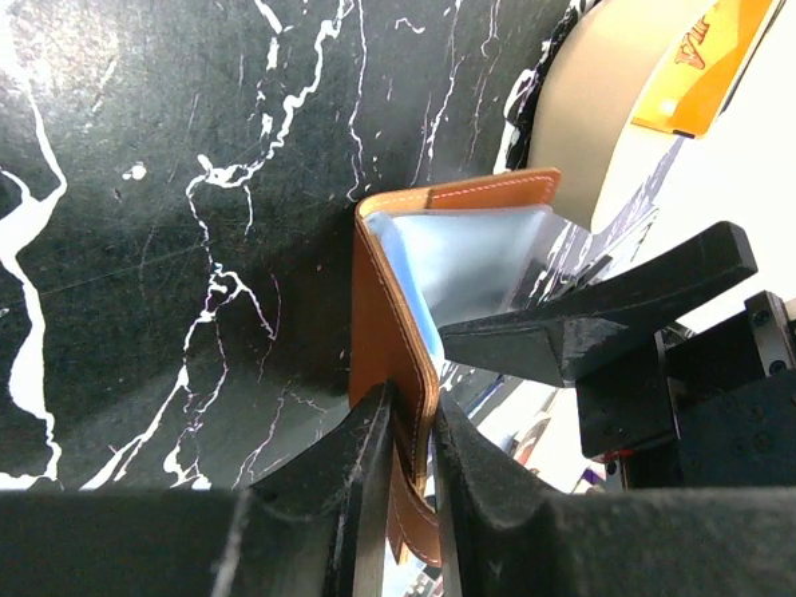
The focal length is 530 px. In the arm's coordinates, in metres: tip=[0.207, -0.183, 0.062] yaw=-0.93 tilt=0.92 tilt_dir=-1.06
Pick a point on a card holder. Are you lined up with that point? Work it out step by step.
Card holder: at (392, 351)
Going straight down, the gripper lands at: (365, 360)
Offset right in the image ≈ 0.001 m
Offset up in the image ≈ 0.014 m
Image right, in the arm's axes = (cos(yaw), sin(yaw)) = (cos(-0.93), sin(-0.93)) = (0.598, -0.802)
Image up, in the arm's axes = (-sin(yaw), cos(yaw)) = (0.802, 0.598)
Move = offset right × image right + offset up × image up = 0.001 × (0.598, -0.802) + 0.014 × (0.802, 0.598) = (0.012, 0.008) m
Target = tip + move = (0.207, -0.183) + (0.012, 0.008) = (0.219, -0.175) m
Distance to move = √(0.012² + 0.008²) = 0.014 m
Lined up (within 0.02 m)? 0.014 < 0.02, so yes
